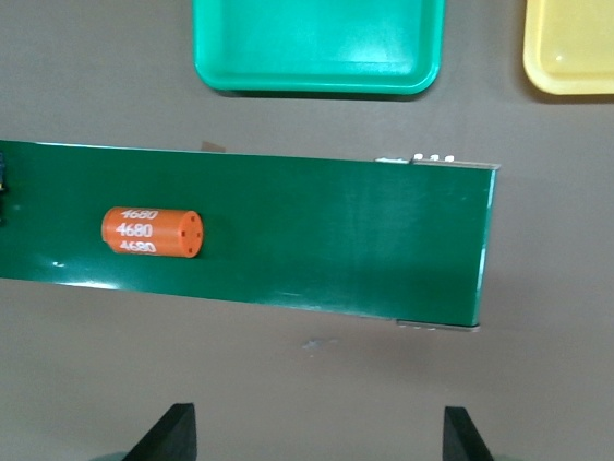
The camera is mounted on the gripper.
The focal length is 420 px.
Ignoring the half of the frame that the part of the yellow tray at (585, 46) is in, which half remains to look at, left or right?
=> left
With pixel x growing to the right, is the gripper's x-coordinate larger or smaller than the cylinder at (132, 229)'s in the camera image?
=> larger
